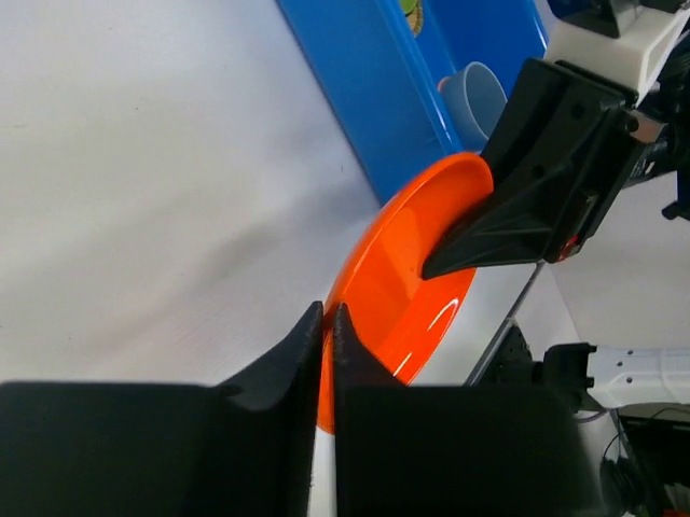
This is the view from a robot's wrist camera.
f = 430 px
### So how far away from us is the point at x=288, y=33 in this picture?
Around 19.0 in.

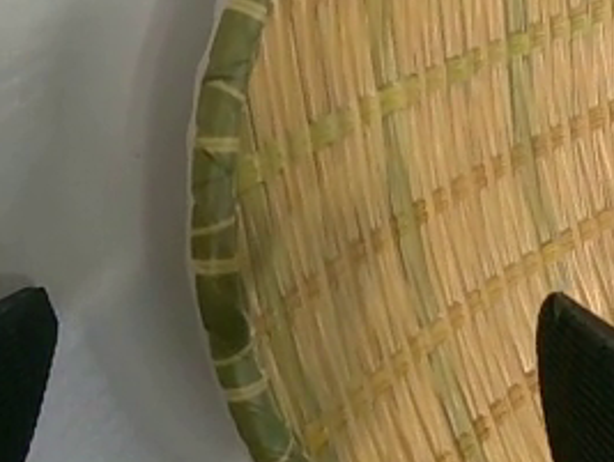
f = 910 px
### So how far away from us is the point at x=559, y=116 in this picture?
Around 8.8 in.

